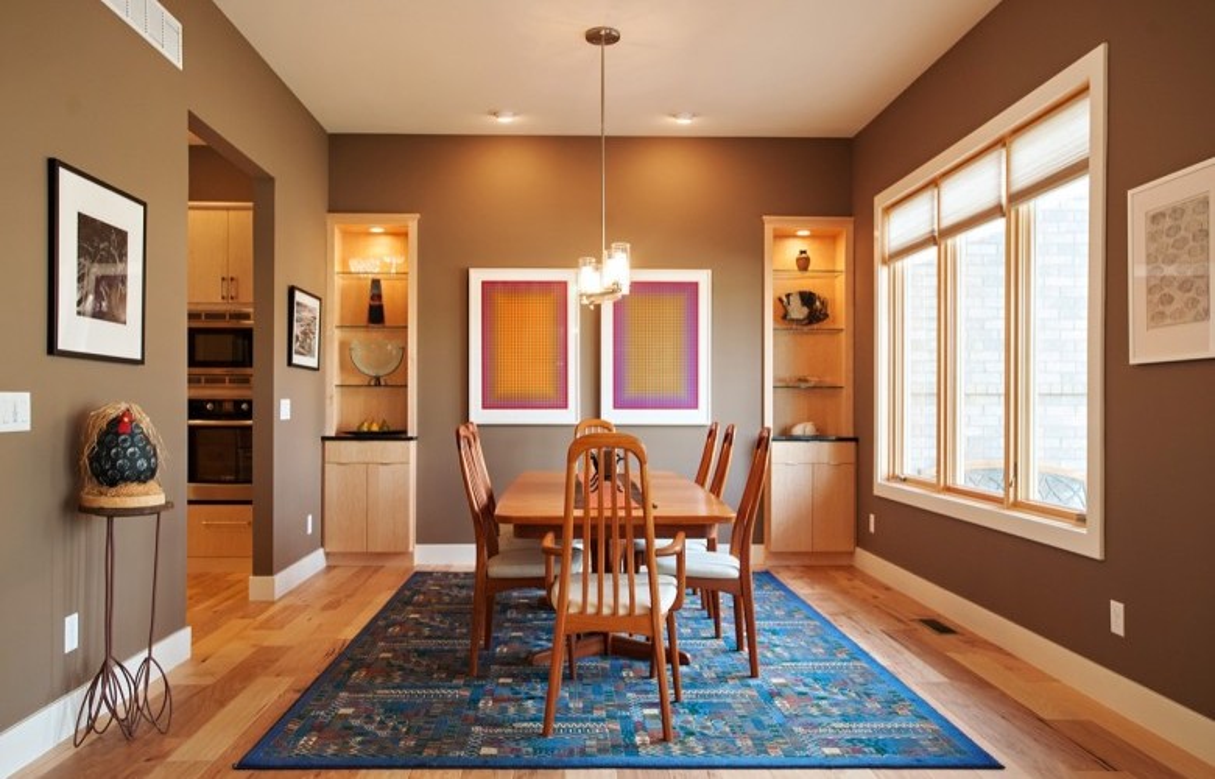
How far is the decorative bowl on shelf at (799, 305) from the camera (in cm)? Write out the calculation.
Edges: (778, 307), (828, 307)
Actual size: about 36.6 cm
Apparent size = 828 - 778 = 50 px
Focal length: about 780 px
Depth = focal length * actual size / apparent size = 780 * 36.6 / 50 = 571.0 cm
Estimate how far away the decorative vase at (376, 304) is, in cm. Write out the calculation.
Edges: (376, 278), (376, 325)
Actual size: about 33.8 cm
Apparent size = 325 - 278 = 47 px
Depth = focal length * actual size / apparent size = 780 * 33.8 / 47 = 560.9 cm
